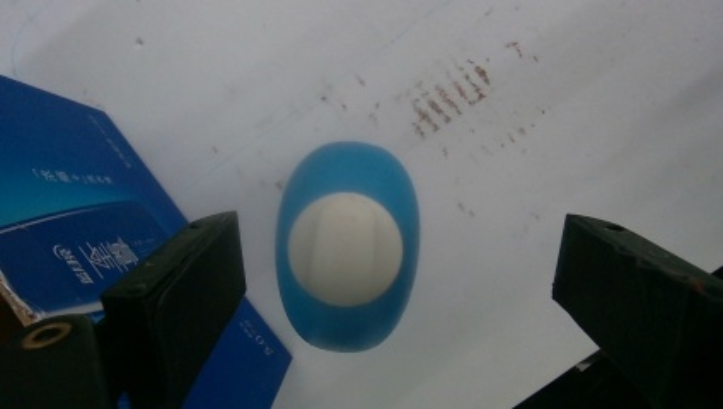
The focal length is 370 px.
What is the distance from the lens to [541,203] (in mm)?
295

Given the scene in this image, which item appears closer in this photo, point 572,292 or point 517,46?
point 572,292

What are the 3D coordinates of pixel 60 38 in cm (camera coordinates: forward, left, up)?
(28.6, 23.5, 13.0)

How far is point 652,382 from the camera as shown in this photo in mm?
68

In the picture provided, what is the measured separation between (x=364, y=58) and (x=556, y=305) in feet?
0.824

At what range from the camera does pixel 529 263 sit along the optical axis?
0.297m

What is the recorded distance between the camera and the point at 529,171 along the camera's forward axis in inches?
11.55

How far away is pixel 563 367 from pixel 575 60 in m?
0.248

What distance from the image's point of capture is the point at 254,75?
11.32 inches

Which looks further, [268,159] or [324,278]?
[268,159]

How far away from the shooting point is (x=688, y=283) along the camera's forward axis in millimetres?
61

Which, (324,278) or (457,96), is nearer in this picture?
(324,278)

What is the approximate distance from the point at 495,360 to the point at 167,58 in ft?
1.165

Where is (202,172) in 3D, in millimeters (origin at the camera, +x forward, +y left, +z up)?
(291, 126, 25)

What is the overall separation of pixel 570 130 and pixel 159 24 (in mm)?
333

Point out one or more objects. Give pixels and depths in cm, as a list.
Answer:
- open-topped box [77,205]: 19.0 cm
- cap [343,247]: 9.9 cm

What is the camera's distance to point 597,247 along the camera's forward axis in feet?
0.270

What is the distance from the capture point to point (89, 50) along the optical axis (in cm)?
28.7
